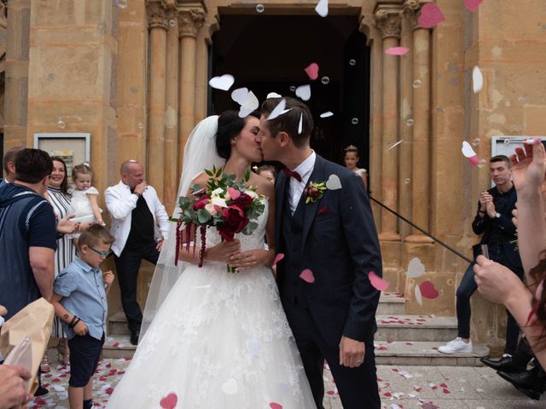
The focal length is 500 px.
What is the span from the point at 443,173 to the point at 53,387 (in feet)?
15.9

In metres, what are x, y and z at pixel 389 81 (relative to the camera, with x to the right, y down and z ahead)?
(1.56, -1.65, 6.77)

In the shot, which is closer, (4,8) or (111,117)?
(111,117)

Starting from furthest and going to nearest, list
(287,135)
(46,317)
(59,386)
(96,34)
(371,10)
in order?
(371,10) → (96,34) → (59,386) → (287,135) → (46,317)

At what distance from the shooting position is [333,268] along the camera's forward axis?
2475 mm

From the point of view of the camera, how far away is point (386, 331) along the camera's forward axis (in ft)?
18.3

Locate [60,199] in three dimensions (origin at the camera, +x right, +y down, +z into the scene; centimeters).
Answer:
(-205, -5, 489)

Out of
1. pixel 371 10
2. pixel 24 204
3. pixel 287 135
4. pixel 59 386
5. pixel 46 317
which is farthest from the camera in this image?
pixel 371 10

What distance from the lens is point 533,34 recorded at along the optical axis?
566 centimetres

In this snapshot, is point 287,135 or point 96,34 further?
point 96,34

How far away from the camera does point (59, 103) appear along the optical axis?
5781 millimetres

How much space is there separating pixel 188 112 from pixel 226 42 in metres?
4.96

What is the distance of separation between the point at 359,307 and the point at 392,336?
139 inches

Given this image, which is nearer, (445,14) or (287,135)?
(287,135)

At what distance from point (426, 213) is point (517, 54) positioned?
212 centimetres

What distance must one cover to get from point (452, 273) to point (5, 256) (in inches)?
195

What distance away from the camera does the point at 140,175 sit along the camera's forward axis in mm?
5531

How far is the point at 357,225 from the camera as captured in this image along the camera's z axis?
7.79 ft

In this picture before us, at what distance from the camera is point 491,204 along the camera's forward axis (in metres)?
5.02

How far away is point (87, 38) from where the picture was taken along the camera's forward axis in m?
5.81

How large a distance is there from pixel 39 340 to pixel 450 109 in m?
5.78

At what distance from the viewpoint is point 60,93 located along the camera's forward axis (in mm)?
5781

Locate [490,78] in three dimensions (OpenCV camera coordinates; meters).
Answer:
(2.43, -1.41, 5.64)
